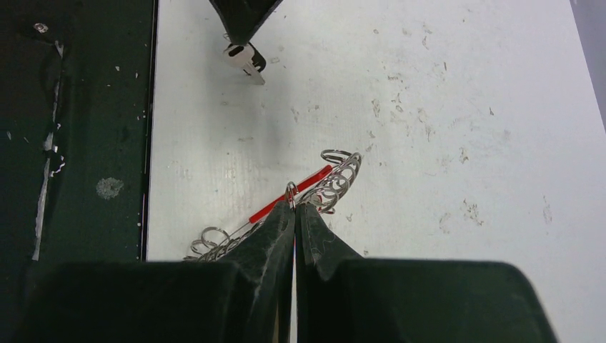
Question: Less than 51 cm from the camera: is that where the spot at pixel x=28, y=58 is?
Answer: Yes.

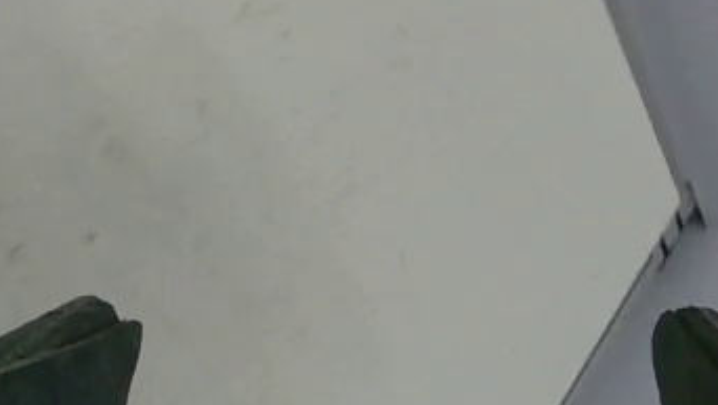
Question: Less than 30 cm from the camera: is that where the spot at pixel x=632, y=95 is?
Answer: No.

